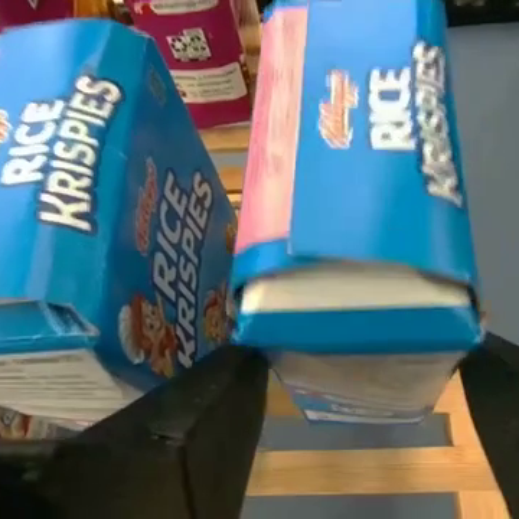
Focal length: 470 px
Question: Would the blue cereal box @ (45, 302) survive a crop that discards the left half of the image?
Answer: no

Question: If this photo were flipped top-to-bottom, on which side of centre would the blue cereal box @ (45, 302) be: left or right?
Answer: left

